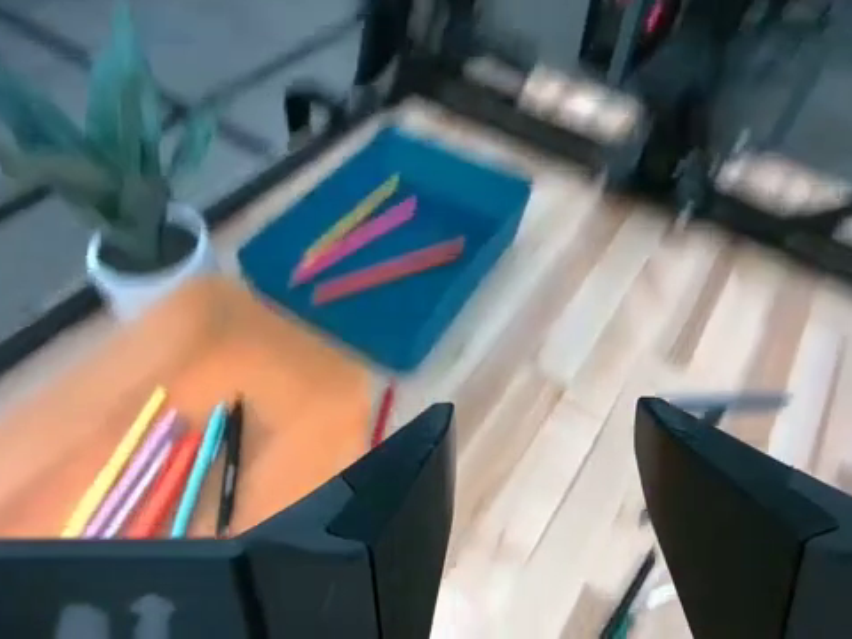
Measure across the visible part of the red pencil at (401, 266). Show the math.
Actual span ≈ 16.3 cm
Opposite edges: (313, 296), (462, 246)
Span in pixels = √((462 - 313)² + (296 - 246)²) = 157 px
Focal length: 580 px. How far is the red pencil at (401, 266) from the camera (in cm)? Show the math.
Depth = focal length · actual span / span in pixels = 580 · 16.3 / 157 = 60.2 cm
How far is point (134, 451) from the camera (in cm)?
44.6
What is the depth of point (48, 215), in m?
1.681
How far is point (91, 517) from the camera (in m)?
0.408
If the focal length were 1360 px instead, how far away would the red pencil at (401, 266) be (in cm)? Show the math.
Depth = focal length · actual span / span in pixels = 1360 · 16.3 / 157 = 141.2 cm
